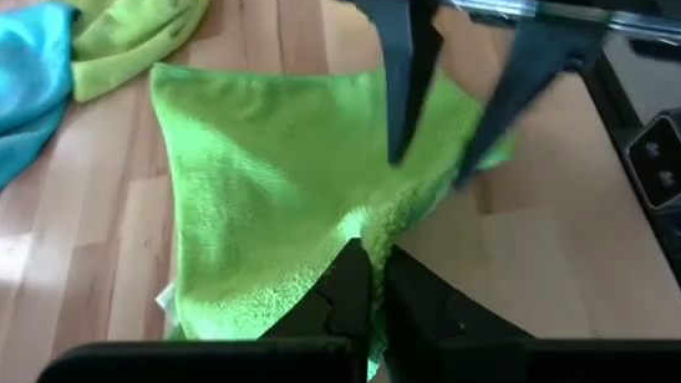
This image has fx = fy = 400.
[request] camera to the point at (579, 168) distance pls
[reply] approx. 260 mm
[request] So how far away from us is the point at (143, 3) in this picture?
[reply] approx. 384 mm
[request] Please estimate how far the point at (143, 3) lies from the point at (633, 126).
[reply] approx. 424 mm
